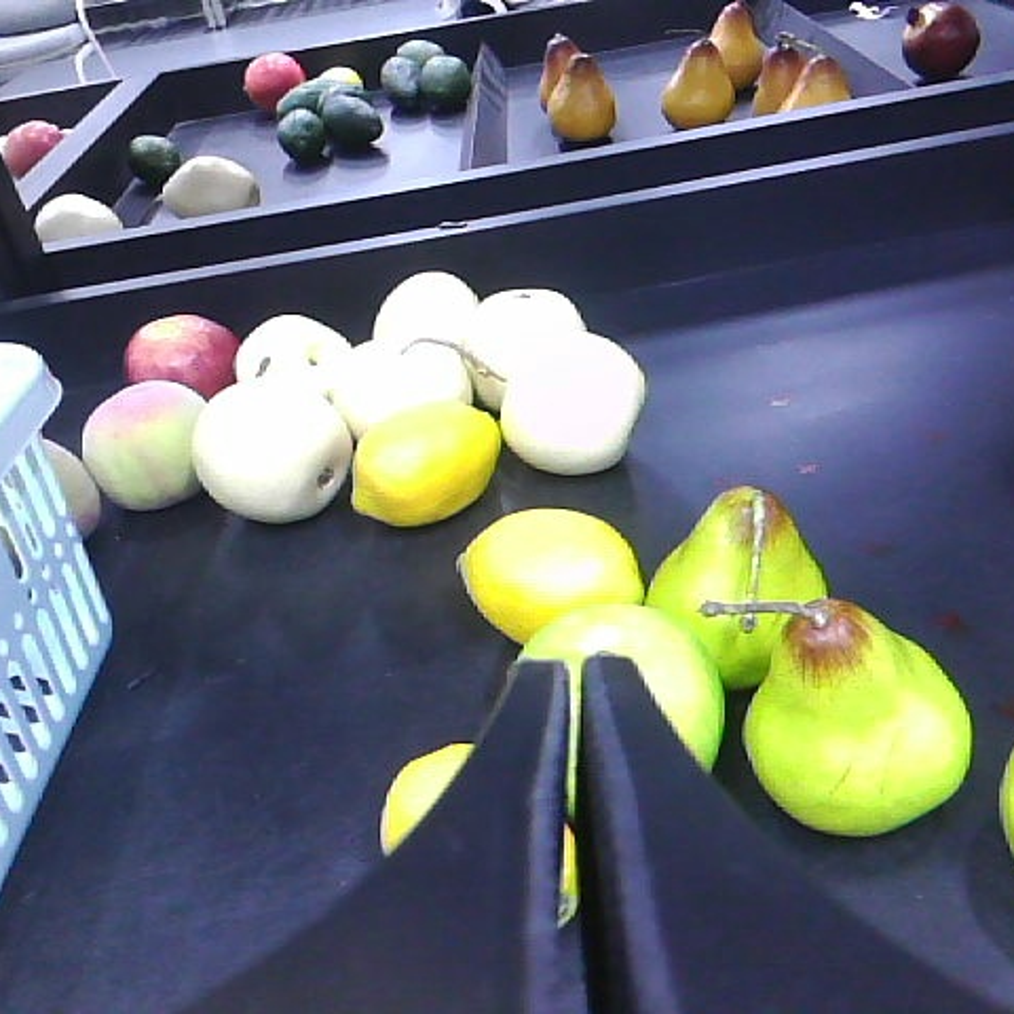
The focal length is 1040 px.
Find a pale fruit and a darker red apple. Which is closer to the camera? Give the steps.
Pale fruit: at (271, 444), depth: about 57.3 cm
Darker red apple: at (939, 41), depth: about 111.6 cm
Compare the depths: 57.3 < 111.6
Closer to the camera: pale fruit
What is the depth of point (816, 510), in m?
0.550
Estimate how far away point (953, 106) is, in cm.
88.9
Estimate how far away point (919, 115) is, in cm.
89.0
